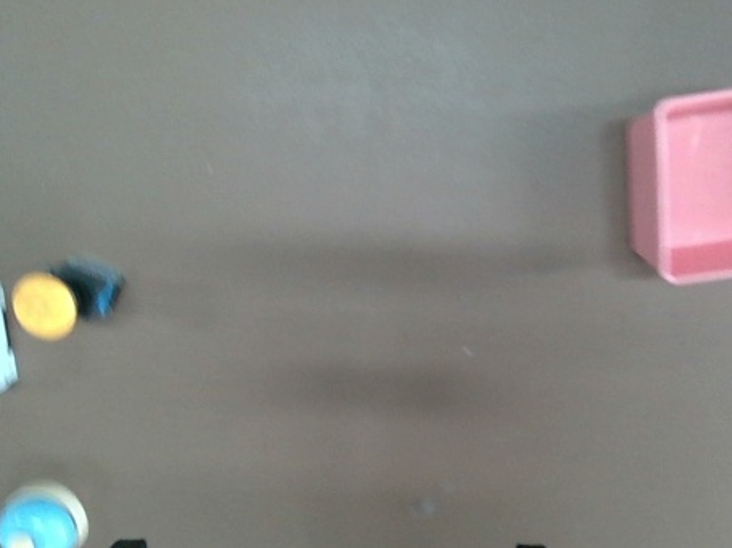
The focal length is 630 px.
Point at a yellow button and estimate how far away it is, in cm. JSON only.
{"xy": [44, 302], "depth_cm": 38.5}
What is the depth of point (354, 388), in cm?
47.9
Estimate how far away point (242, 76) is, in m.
0.422
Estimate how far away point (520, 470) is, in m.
0.494
